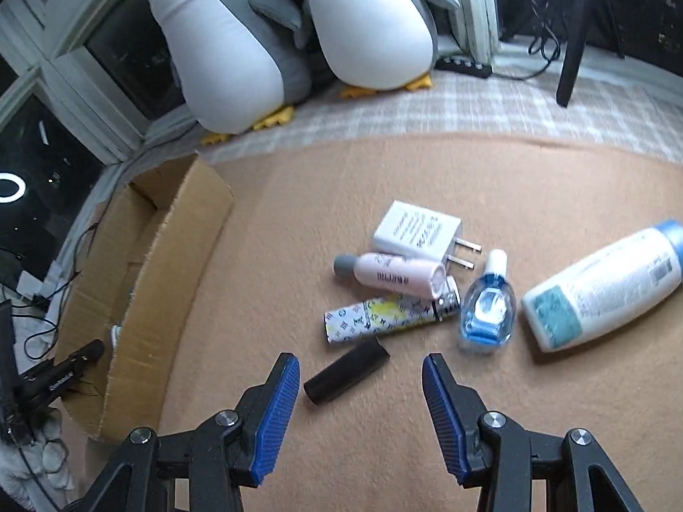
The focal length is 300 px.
The answer for where the cardboard box at x=116, y=390 is vertically in the image relative to the white tube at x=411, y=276 is down.
The side of the image the cardboard box at x=116, y=390 must move toward to reach the white tube is the right.
Since the cardboard box at x=116, y=390 won't move, the grey cap at x=343, y=263 must go to the left in the image to meet it.
The grey cap at x=343, y=263 is the target; the vertical direction the cardboard box at x=116, y=390 needs to travel in the image is up.
